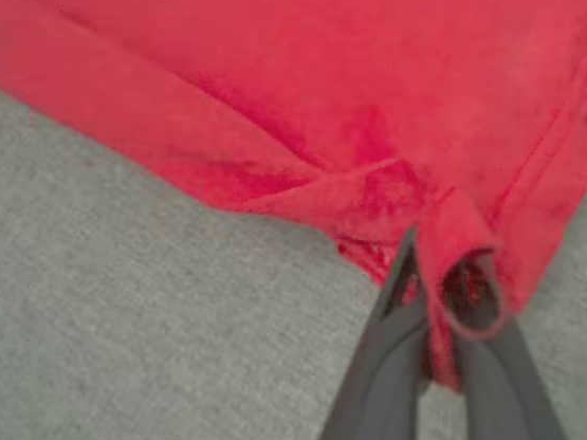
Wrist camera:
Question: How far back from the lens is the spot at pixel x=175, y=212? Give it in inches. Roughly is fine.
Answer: Around 7 in.

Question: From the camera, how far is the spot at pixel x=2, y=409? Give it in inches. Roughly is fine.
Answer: 7 in or so.

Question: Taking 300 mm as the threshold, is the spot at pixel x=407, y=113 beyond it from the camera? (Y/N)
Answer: N

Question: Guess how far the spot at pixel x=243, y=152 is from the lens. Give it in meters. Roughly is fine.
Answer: Its depth is about 0.17 m.

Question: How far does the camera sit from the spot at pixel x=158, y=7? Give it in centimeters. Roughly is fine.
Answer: It's roughly 21 cm from the lens.

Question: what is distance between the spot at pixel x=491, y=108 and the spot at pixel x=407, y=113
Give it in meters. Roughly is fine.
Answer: Approximately 0.03 m.

